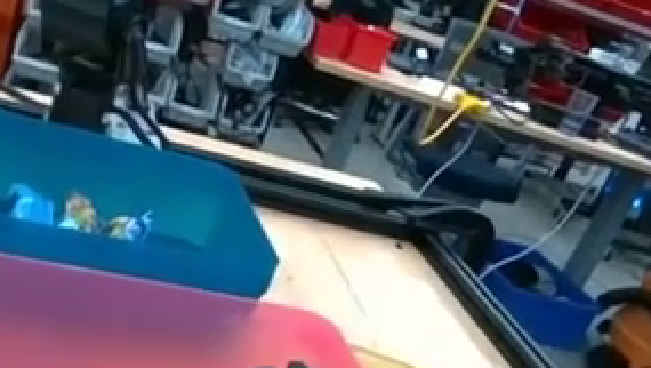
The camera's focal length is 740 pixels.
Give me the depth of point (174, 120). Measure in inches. 82.2 in
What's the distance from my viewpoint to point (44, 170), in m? 0.512 m
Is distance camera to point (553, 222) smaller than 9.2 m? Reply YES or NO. YES
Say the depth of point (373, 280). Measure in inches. 25.1 in
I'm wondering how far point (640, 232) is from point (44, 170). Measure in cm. 383.5 cm
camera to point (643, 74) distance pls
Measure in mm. 3858 mm
